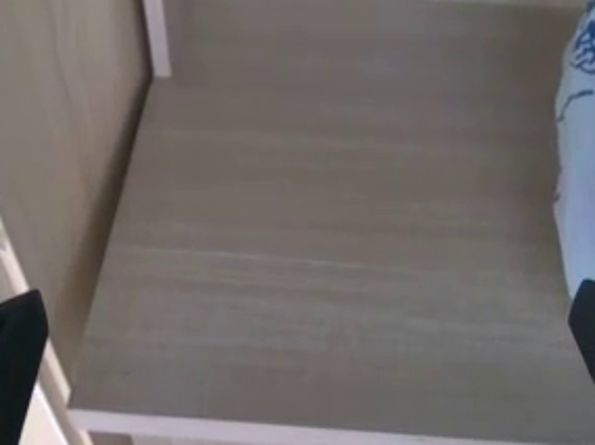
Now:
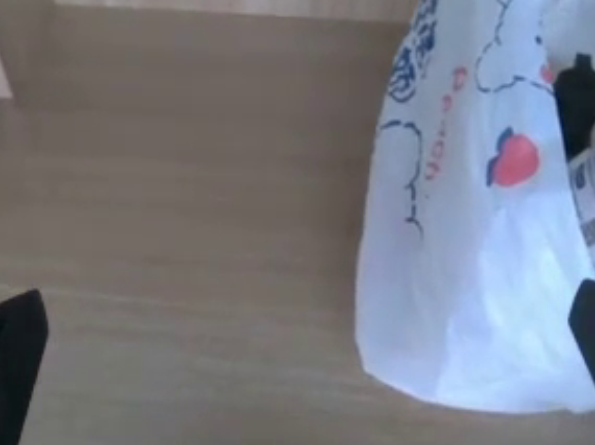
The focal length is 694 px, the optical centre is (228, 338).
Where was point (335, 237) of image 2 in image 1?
[509, 205]
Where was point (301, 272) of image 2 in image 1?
[485, 238]
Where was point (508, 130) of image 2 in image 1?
out of view
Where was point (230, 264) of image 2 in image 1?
[415, 230]
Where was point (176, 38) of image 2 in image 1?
[315, 19]
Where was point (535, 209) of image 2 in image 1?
out of view
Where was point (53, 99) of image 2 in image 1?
[209, 76]
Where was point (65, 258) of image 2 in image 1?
[256, 225]
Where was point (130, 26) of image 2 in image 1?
[268, 7]
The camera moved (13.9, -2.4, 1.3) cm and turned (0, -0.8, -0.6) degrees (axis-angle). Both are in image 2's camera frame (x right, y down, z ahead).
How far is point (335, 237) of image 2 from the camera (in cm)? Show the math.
Same point in image 1: (509, 205)
Lens distortion: small
With the camera's turn undone = (509, 205) rotated by (0, 0.8, 0.6) degrees = (522, 207)
Shift in x = 522 − 335 = 187 px
Pixels from centre = 522 − 228 = 294 px
Depth = (focal length × move right − pixels from centre × move ahead) ÷ shift = (694 × 13.9 − 294 × 1.3) ÷ 187 = (9646.6 − 382.2) ÷ 187 = 9264.4 ÷ 187 = 49.5 cm
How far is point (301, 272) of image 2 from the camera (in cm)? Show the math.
Same point in image 1: (485, 238)
Lens distortion: small
With the camera's turn undone = (485, 238) rotated by (0, 0.8, 0.6) degrees = (497, 240)
Shift in x = 497 − 301 = 196 px
Pixels from centre = 497 − 228 = 269 px
Depth = (focal length × move right − pixels from centre × move ahead) ÷ shift = (694 × 13.9 − 269 × 1.3) ÷ 196 = (9646.6 − 349.7) ÷ 196 = 9296.9 ÷ 196 = 47.4 cm
